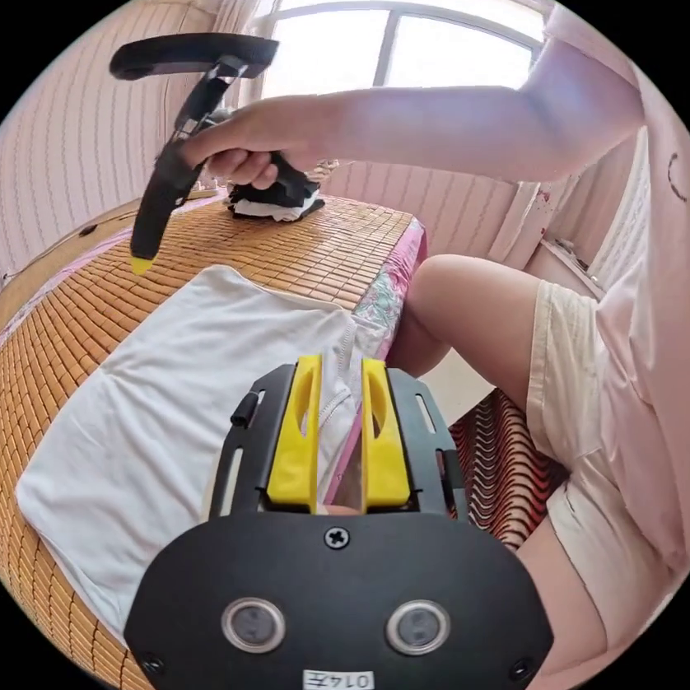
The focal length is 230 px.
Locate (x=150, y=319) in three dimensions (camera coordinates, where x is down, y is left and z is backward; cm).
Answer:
(-4.3, 29.6, -27.8)

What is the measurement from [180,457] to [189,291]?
0.875ft

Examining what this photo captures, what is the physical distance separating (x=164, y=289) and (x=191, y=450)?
0.35m

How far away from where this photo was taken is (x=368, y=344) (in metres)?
0.34

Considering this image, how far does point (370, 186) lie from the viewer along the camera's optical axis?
57.06 inches

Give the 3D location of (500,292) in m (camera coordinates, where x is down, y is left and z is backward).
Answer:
(-0.090, -0.260, -0.333)

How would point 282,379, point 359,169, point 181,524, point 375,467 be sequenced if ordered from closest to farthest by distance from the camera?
point 375,467 < point 282,379 < point 181,524 < point 359,169

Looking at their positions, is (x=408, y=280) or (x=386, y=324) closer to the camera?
(x=386, y=324)

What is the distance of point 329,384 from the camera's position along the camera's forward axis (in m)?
0.26

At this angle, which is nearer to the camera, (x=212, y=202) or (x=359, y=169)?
(x=212, y=202)

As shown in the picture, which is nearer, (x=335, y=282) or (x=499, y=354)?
(x=499, y=354)

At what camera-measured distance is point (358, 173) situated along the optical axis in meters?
1.41

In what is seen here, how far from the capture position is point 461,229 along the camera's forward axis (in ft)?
4.65

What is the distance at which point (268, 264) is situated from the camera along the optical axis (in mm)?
464

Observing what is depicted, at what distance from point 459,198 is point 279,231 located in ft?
4.44

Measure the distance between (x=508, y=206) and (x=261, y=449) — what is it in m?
1.85

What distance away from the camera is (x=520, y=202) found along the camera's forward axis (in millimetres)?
1041

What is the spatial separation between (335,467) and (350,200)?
1206 mm

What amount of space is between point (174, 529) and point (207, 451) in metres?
0.09

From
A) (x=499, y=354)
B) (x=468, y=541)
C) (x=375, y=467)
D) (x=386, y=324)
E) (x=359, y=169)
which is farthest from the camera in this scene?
(x=359, y=169)

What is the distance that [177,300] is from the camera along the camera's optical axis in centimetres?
31.3

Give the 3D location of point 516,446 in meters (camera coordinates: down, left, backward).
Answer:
(0.140, -0.242, -0.252)

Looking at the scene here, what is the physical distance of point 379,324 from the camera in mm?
401
